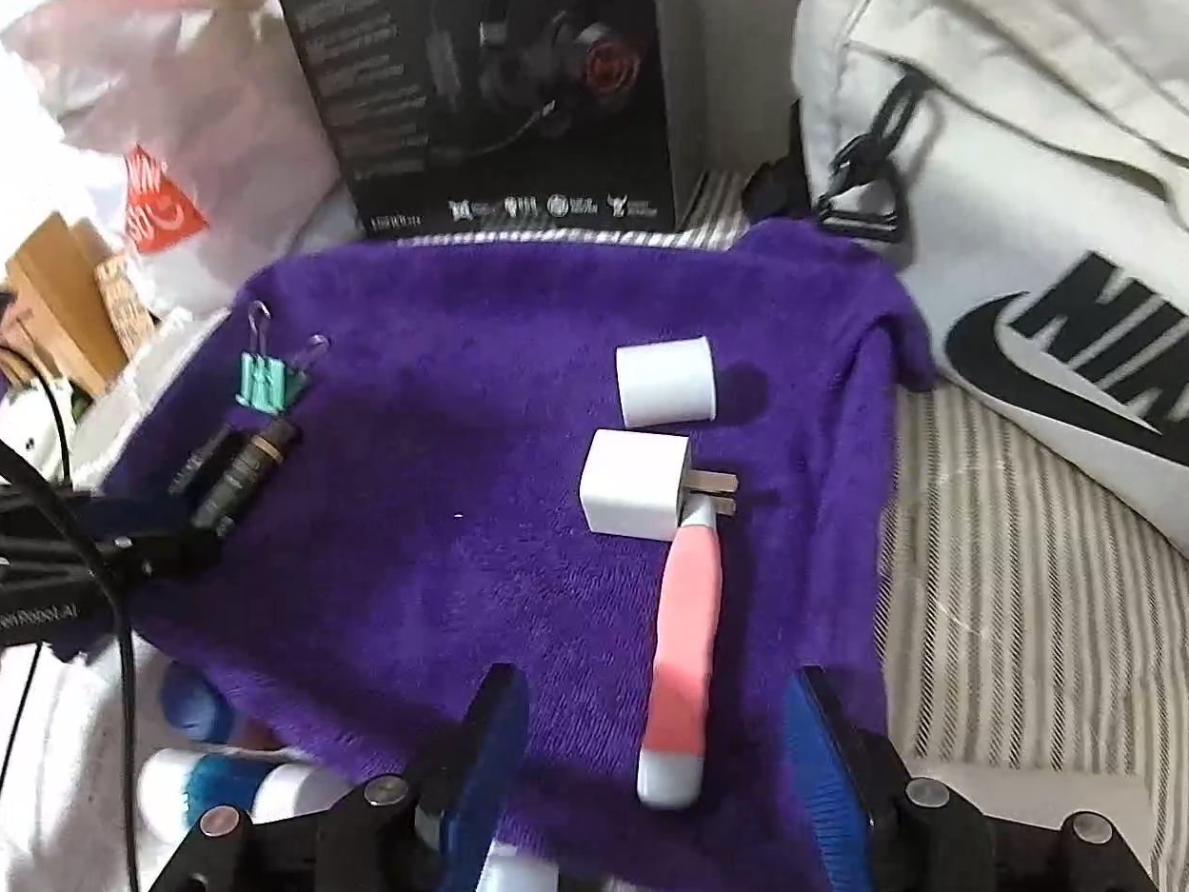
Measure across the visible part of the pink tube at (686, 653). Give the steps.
Real span ≈ 1.5 cm
Edges: (655, 650), (713, 656)
Apparent span = √((713 − 655)² + (656 − 650)²) = 58 px
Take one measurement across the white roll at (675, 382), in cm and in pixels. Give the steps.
Real span ≈ 3.2 cm
Edges: (619, 389), (714, 378)
Apparent span = √((714 − 619)² + (389 − 378)²) = 96 px
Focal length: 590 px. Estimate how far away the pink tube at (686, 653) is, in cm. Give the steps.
Distance = focal length × real span / apparent span = 590 × 1.5 / 58 = 15.3 cm
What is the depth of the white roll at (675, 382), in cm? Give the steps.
Distance = focal length × real span / apparent span = 590 × 3.2 / 96 = 19.7 cm
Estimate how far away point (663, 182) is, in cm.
26.0
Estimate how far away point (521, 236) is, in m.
0.303
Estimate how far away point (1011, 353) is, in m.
0.166
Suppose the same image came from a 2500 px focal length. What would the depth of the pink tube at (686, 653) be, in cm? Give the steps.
Distance = focal length × real span / apparent span = 2500 × 1.5 / 58 = 64.7 cm
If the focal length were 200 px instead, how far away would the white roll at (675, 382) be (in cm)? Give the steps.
Distance = focal length × real span / apparent span = 200 × 3.2 / 96 = 6.7 cm
